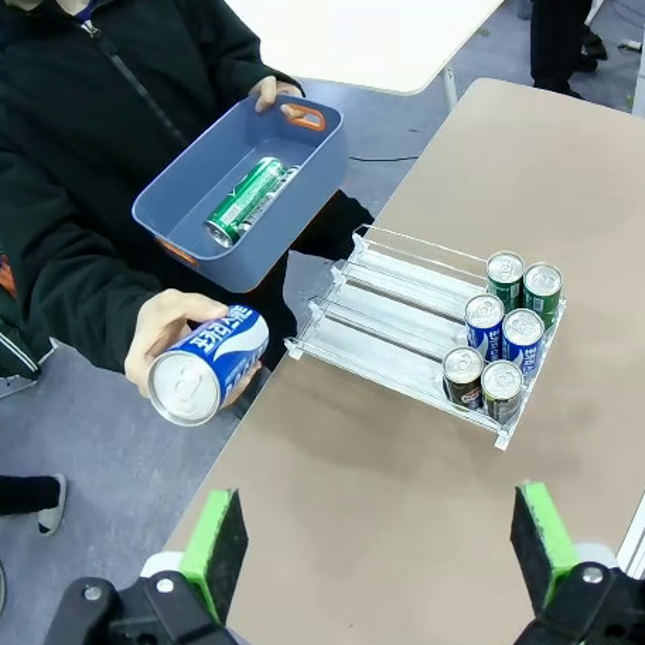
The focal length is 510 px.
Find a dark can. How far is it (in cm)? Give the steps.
Position in the image: (464, 362)
Edge pixels: (444, 378), (480, 378)
Apparent size = 480 - 444 = 36 px
True size: about 4.4 cm
Depth = focal length * true size / apparent size = 510 * 4.4 / 36 = 62.3 cm
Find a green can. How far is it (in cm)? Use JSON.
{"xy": [542, 276], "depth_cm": 64.1}
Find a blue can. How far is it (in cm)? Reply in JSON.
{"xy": [485, 311], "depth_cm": 63.8}
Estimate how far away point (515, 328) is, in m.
0.618
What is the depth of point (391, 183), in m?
2.189
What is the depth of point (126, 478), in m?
1.790
